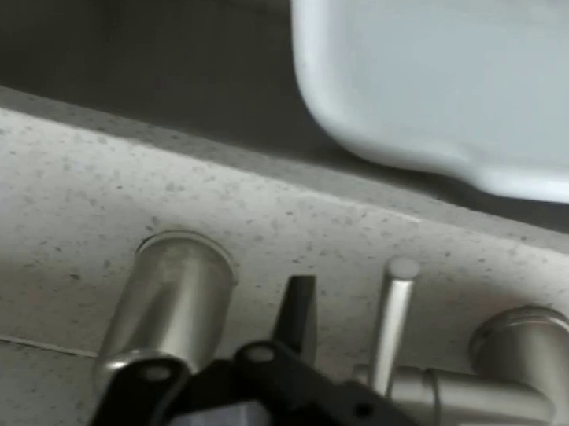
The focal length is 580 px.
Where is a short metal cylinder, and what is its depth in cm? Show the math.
Pixel: (168, 318)
Edges: (119, 301), (220, 339)
Span in the image = sqrt((220 - 119)^2 + (339 - 301)^2) = 108 px
Real span ≈ 4.2 cm
Distance from the camera = focal length * real span / span in the image = 580 * 4.2 / 108 = 22.6 cm
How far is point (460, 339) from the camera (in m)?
0.288
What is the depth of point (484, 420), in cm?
22.3
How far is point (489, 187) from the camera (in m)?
0.265
